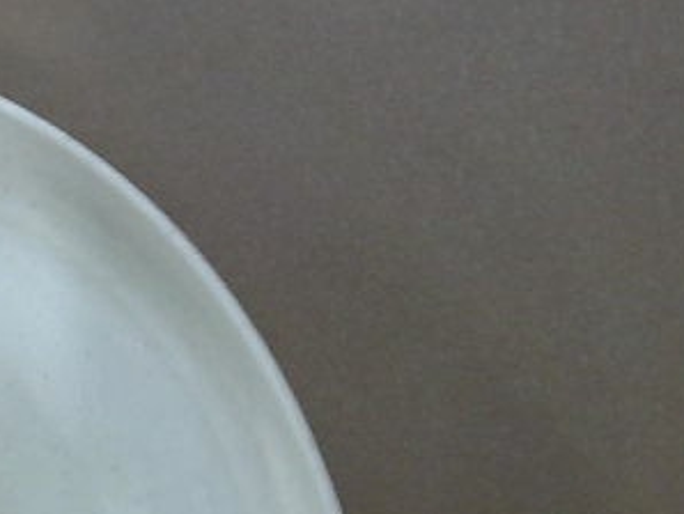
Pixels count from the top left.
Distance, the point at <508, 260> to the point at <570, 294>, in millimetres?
11 mm.
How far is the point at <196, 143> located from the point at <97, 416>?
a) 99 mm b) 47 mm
b
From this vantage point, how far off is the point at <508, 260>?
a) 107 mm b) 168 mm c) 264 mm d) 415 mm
b
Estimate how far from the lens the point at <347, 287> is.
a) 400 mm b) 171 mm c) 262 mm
b
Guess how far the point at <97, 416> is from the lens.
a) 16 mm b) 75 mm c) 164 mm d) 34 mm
c
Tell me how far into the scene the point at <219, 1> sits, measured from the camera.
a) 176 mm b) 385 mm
a
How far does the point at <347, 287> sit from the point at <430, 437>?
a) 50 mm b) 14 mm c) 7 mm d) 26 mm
d
